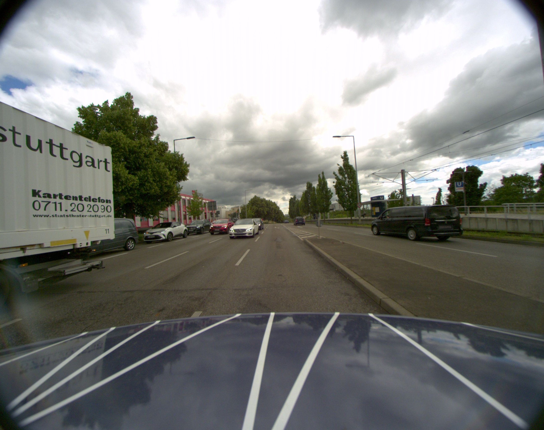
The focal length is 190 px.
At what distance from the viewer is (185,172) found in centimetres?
1779

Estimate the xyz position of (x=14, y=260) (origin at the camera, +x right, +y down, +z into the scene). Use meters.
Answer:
(-4.64, 0.77, 3.43)

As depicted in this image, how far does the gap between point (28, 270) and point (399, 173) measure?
3199 centimetres

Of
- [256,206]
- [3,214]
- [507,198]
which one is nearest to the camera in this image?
[3,214]

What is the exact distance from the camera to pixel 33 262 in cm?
368

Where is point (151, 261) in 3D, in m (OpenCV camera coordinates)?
(-5.03, 1.83, 7.91)

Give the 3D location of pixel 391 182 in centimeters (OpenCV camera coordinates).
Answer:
(1607, -469, 2586)

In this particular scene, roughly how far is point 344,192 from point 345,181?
199cm

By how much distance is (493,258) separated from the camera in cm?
646

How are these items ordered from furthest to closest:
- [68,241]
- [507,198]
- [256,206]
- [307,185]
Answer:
[256,206] > [307,185] > [507,198] > [68,241]

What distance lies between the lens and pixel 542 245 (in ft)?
24.5

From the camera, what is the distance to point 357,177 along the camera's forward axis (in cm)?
2337

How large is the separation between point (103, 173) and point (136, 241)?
721 cm

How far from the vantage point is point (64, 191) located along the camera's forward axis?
4.23 meters

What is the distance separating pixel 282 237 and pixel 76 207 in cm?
1196

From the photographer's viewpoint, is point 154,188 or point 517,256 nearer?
point 517,256

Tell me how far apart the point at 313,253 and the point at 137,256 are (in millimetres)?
8278

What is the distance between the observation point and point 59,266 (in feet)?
15.3

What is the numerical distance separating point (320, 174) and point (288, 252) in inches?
1232

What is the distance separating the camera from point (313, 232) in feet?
59.8

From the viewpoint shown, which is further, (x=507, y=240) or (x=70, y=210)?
(x=507, y=240)

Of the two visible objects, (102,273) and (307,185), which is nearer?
(102,273)

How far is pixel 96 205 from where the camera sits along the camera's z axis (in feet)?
16.1
